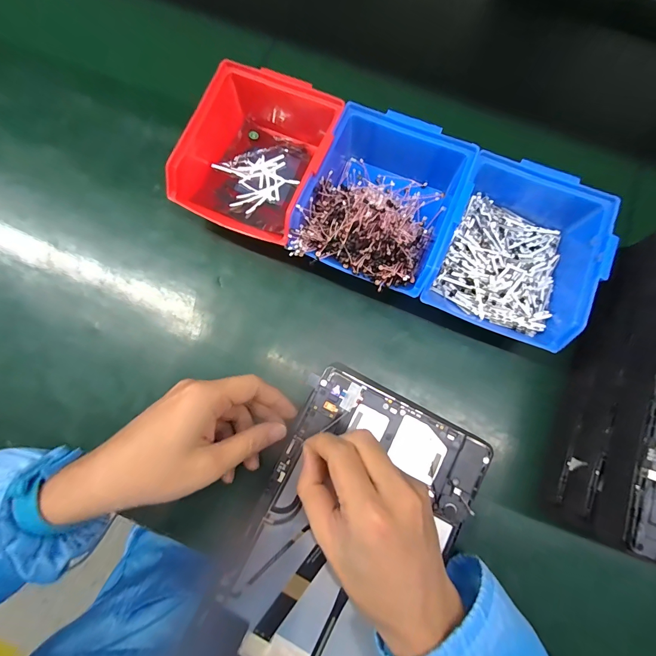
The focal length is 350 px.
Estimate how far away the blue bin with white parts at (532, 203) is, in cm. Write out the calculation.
Endpoints: (557, 170), (496, 333)
Physical span: about 15.5 cm
Apparent span = sqrt((557 - 496)^2 + (333 - 170)^2) = 174 px
Distance = focal length * physical span / apparent span = 350 * 15.5 / 174 = 31.2 cm
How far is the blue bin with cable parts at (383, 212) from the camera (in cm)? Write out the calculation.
Endpoints: (409, 117), (346, 272)
Physical span: about 15.4 cm
Apparent span = sqrt((409 - 346)^2 + (272 - 117)^2) = 167 px
Distance = focal length * physical span / apparent span = 350 * 15.4 / 167 = 32.3 cm
